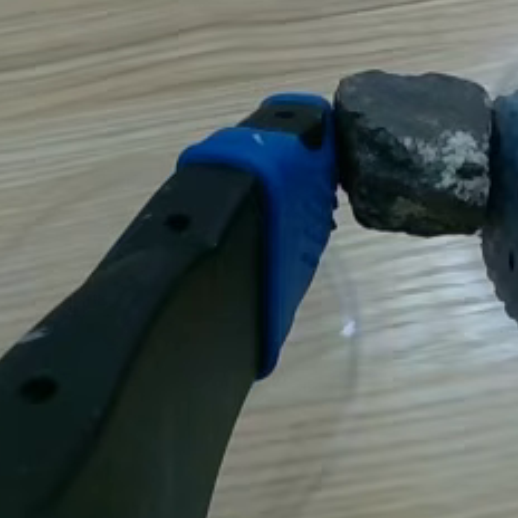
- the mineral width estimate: 1 in
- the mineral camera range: 5 in
